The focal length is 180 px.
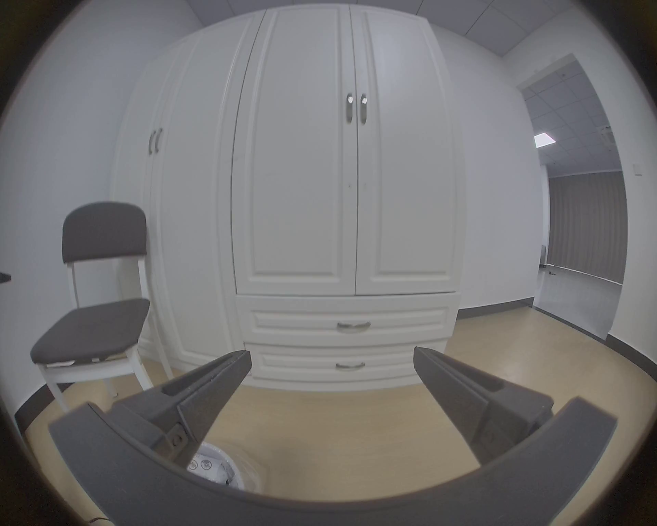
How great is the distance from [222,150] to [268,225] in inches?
12.16

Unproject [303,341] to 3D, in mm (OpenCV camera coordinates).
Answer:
(-86, 267, 580)

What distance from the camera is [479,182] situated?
0.995 meters

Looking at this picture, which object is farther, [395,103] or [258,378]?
[258,378]

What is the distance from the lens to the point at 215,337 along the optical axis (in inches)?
23.46

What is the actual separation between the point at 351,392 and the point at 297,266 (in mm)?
581

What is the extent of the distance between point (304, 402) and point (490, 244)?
1606 millimetres

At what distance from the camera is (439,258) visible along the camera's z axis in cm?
54.9

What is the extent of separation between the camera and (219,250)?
535 mm

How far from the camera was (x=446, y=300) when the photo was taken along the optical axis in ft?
1.846

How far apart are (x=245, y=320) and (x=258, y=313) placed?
0.060m

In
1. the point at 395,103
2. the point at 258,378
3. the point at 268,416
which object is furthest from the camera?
the point at 258,378

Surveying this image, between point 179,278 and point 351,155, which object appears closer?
point 351,155

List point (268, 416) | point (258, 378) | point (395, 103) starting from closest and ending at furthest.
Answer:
point (395, 103), point (268, 416), point (258, 378)

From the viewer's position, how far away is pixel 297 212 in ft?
1.707

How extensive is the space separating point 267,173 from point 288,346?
0.584 meters

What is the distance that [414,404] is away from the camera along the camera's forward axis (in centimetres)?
55.0

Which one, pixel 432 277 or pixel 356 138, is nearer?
pixel 356 138

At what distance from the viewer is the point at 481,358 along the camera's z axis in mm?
739

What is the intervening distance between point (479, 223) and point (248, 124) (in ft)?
4.952

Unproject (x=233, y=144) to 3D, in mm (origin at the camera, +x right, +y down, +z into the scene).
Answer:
(-313, -392, 476)

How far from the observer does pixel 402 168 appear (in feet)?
1.627

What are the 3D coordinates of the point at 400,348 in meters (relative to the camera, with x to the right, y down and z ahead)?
(0.270, 0.316, 0.600)
